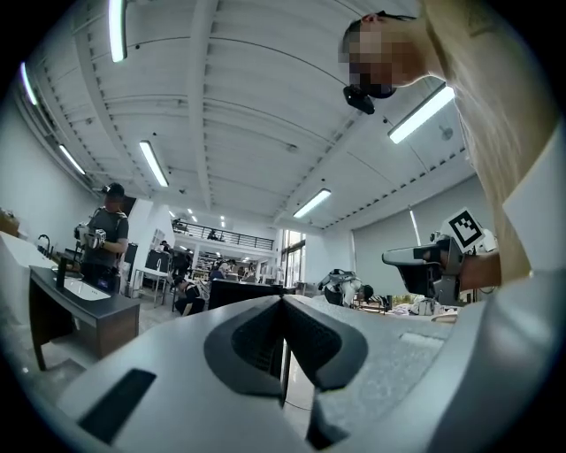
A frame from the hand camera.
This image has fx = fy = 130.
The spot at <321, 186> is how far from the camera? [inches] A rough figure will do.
Close to 106 inches.
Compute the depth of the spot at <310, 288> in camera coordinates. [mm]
Approximately 4474 millimeters.
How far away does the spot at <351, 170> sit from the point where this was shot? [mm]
Maybe 2193 millimeters.
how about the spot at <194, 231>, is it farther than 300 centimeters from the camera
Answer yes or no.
yes
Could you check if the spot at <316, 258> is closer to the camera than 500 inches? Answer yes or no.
yes
